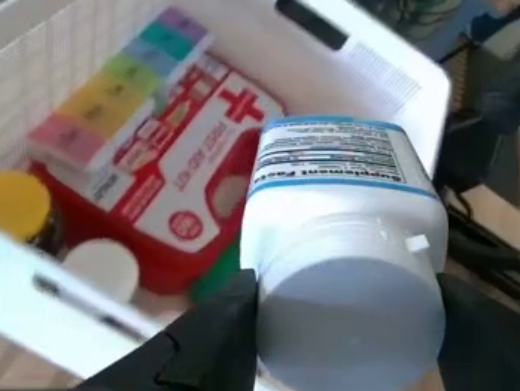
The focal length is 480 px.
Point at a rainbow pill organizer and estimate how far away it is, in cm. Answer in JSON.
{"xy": [119, 84], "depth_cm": 42.2}
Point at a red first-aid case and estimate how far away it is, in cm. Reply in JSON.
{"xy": [186, 151], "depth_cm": 44.7}
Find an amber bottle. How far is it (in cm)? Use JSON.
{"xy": [6, 209], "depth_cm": 30.2}
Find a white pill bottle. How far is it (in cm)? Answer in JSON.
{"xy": [328, 166], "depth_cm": 11.6}
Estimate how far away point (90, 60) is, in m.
0.402
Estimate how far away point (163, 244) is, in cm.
39.1
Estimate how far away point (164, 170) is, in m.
0.426
